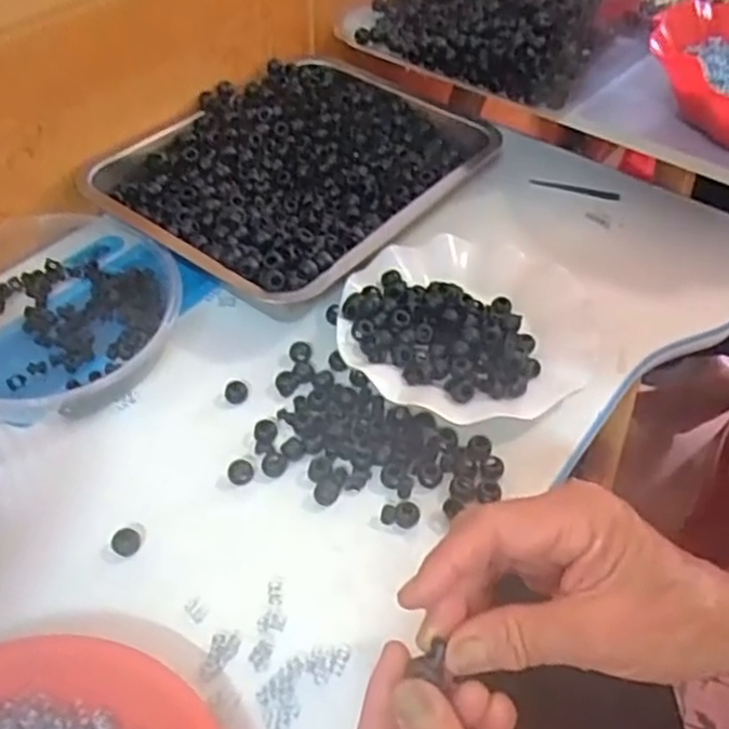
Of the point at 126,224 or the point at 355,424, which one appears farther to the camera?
the point at 126,224

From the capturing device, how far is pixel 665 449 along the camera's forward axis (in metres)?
1.31

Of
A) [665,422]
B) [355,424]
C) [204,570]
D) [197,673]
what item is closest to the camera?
[197,673]

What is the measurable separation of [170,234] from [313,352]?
0.14 metres

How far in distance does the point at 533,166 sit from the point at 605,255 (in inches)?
5.73

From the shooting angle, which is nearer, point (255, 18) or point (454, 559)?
point (454, 559)

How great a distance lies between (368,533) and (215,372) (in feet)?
0.55

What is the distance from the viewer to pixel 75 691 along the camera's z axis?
14.58 inches

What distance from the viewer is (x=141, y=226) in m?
0.56

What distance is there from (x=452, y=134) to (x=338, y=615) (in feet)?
1.49

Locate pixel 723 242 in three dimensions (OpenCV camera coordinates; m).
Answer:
(0.308, -0.105, 0.646)

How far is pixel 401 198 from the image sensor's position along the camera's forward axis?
0.61 meters

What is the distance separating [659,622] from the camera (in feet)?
0.92

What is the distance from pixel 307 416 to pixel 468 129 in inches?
13.12

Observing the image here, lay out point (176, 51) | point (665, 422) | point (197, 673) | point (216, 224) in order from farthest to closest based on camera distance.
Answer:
point (665, 422) > point (176, 51) > point (216, 224) > point (197, 673)

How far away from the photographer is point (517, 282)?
22.76 inches

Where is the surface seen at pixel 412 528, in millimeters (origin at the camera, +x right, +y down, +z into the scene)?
(29, 99, 452)

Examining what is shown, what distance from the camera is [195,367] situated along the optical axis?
53.9cm

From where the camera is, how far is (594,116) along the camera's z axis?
2.097 feet

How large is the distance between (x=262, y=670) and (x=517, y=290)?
1.081ft

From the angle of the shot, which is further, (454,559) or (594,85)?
(594,85)

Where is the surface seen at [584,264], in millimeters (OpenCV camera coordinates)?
(175, -80, 597)

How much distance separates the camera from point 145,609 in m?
0.41
